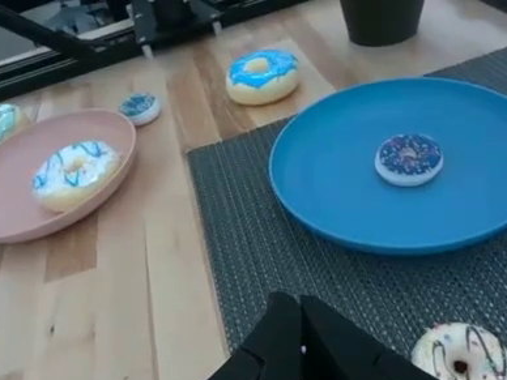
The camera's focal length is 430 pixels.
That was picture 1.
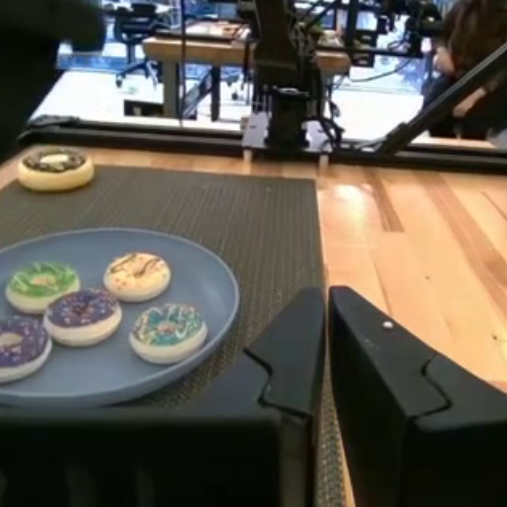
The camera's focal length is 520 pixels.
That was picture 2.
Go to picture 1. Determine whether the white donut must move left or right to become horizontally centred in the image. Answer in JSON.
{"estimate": "right"}
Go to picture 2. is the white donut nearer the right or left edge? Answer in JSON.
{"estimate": "left"}
